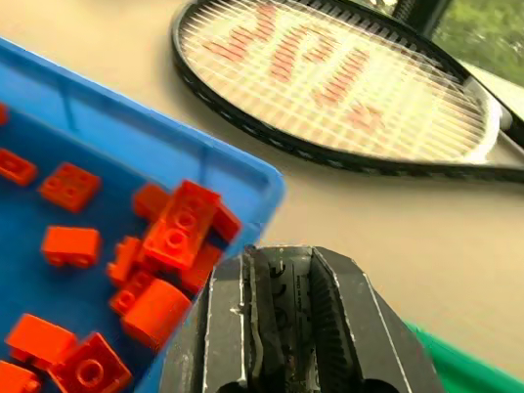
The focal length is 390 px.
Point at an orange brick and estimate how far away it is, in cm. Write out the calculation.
Location: (36, 339)
Edge pixels: (11, 331), (63, 353)
Size in pixels = √((63 - 11)² + (353 - 331)²) = 56 px
Physical size ≈ 3.2 cm
Depth = focal length · physical size / size in pixels = 390 · 3.2 / 56 = 22.3 cm
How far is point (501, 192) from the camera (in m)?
0.342
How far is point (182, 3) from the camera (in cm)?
46.0
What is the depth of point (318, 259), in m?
0.089
